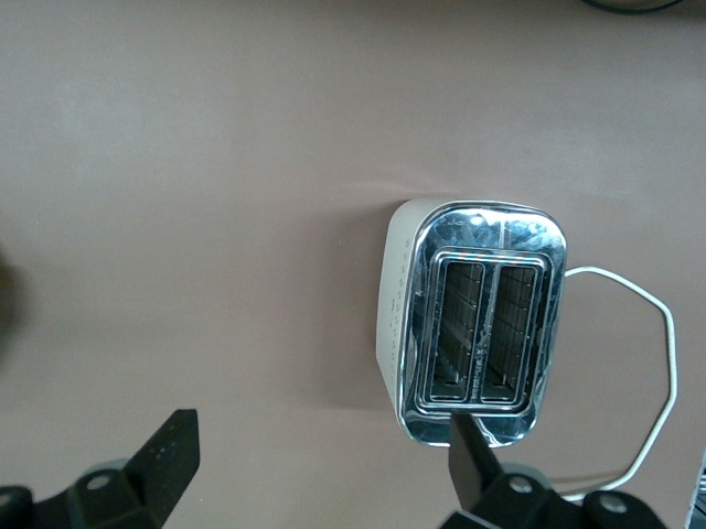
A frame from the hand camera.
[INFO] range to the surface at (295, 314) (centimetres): 57.4
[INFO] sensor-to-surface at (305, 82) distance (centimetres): 52.2
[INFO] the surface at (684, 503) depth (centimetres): 68.9
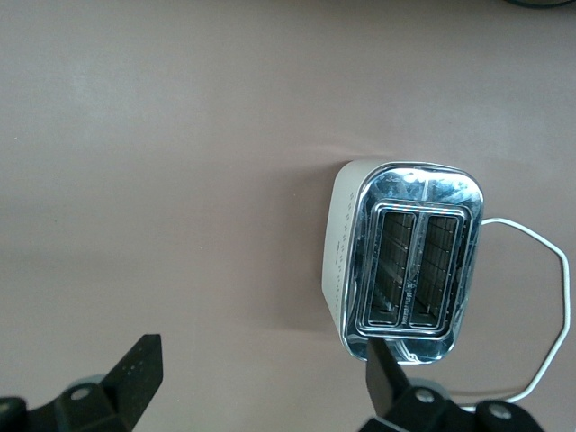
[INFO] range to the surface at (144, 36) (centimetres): 50.5
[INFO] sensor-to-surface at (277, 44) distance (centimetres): 51.9
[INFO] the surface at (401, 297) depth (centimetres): 43.0
